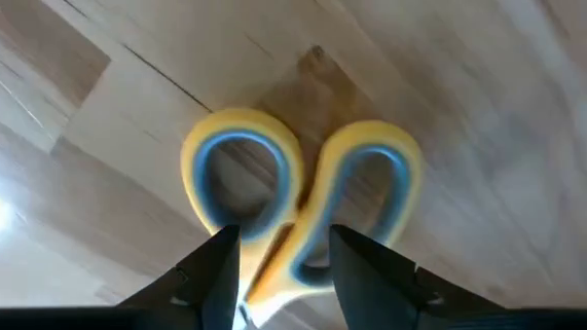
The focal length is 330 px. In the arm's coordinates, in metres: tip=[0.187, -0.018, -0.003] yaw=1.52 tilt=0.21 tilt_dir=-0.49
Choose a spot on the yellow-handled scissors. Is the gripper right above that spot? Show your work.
Yellow-handled scissors: pixel (289, 280)
Where the gripper would land: (291, 226)
Gap right in the picture ~ 0.000 m
Gap up in the picture ~ -0.024 m
Picture right, in the arm's axes = (cos(yaw), sin(yaw)) = (cos(1.52), sin(1.52)) = (0.051, 0.999)
Picture up, in the arm's axes = (-sin(yaw), cos(yaw)) = (-0.999, 0.051)
Move = gap right * picture right + gap up * picture up = 0.000 * (0.051, 0.999) + (-0.024) * (-0.999, 0.051) = (0.024, -0.001) m
New position = tip + move = (0.187, -0.018) + (0.024, -0.001) = (0.211, -0.019) m
Length of the move = sqrt(0.024**2 + (-0.001)**2) = 0.024 m
Lined up (within 0.02 m)? 0.024 >= 0.02, so no
